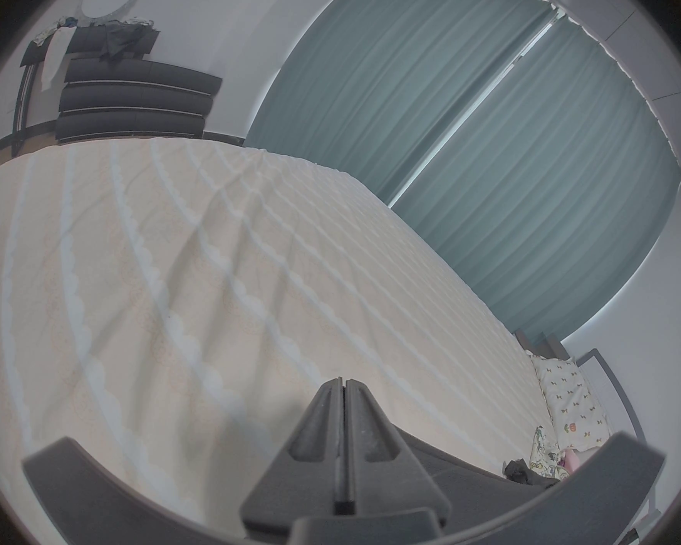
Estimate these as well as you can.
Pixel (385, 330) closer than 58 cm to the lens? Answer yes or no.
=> yes
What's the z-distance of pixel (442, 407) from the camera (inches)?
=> Roughly 9.4 in from the viewpoint.
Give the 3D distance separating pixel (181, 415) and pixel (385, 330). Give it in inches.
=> Around 10.4 in, point to point.
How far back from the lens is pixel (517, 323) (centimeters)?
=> 121.4 cm, roughly.
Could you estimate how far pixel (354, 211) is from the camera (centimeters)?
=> Looks like 61.9 cm.
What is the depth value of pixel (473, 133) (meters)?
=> 0.972 m, roughly.
